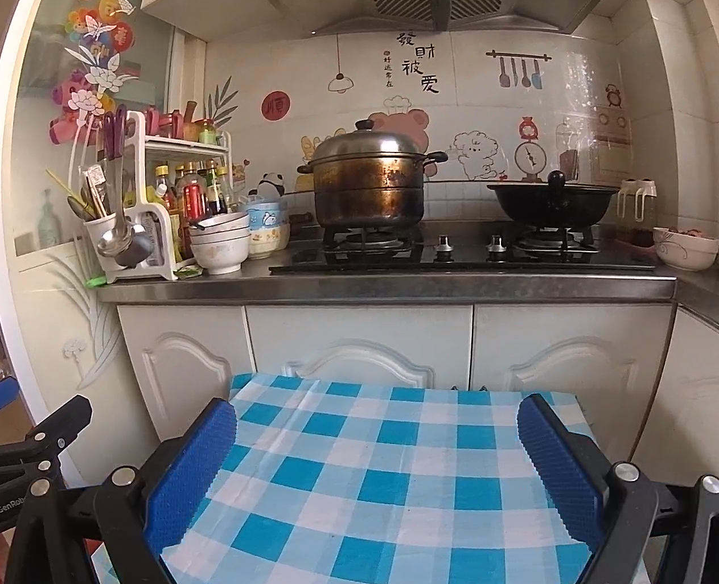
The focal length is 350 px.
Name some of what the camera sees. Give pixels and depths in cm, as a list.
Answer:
- blue checked tablecloth (395, 495): 36.1 cm

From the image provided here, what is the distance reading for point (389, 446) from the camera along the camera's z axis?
1.483ft

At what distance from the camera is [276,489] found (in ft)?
1.230

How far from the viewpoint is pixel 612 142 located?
0.830 meters

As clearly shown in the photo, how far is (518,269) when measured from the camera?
525mm

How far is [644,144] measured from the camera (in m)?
0.732

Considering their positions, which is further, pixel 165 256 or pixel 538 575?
pixel 165 256

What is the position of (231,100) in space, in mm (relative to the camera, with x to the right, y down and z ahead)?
(-463, -681, 1055)

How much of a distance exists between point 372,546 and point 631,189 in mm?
1018

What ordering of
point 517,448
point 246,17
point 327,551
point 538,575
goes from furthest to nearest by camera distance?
point 246,17 → point 517,448 → point 327,551 → point 538,575

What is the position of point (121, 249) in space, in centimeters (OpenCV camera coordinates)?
(-46.8, -8.6, 56.9)

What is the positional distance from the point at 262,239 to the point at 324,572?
0.686 meters

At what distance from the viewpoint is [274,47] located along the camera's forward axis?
0.972 metres

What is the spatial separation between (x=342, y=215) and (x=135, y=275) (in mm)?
492

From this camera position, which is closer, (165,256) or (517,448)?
(517,448)

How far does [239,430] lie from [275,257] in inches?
15.76

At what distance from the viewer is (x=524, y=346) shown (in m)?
0.547

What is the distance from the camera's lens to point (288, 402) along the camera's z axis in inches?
22.34
